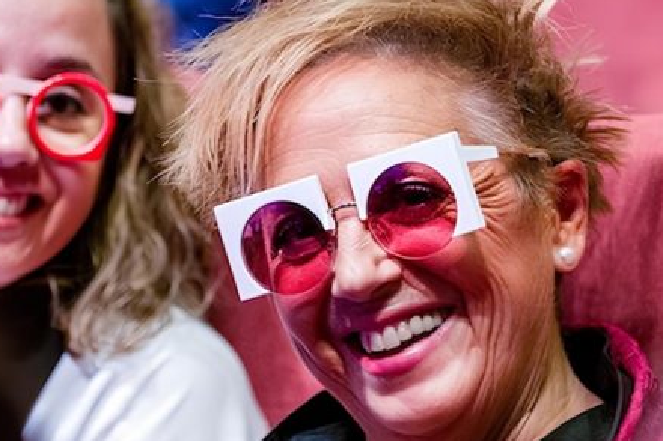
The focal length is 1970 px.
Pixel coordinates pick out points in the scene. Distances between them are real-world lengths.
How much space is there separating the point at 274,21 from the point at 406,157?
0.65 ft

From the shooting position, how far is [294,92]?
1578 mm

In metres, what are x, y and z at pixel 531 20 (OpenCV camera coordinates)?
(0.16, -0.16, 1.61)

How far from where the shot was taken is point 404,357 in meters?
1.51

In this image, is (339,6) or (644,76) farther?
(644,76)

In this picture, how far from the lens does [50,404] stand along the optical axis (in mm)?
1810

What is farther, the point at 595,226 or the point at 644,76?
the point at 644,76

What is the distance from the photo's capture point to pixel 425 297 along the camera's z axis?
4.97 ft

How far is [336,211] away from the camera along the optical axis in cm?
153

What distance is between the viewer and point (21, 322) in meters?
1.89

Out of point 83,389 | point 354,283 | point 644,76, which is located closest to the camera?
point 354,283

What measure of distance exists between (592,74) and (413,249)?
1.14 metres

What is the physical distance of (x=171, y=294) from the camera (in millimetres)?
1879

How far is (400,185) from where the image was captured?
1499 millimetres

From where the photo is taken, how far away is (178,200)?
1893 millimetres

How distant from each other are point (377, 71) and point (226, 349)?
0.41 metres

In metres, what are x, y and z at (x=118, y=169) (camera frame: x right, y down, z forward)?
(-0.21, -0.05, 1.92)

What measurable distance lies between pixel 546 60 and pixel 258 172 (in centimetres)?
25

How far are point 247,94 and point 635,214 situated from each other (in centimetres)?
38

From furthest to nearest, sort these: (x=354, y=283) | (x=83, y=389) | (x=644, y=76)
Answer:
1. (x=644, y=76)
2. (x=83, y=389)
3. (x=354, y=283)

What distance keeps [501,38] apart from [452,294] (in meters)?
0.22

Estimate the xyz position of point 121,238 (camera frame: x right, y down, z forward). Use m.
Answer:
(-0.20, 0.02, 1.90)
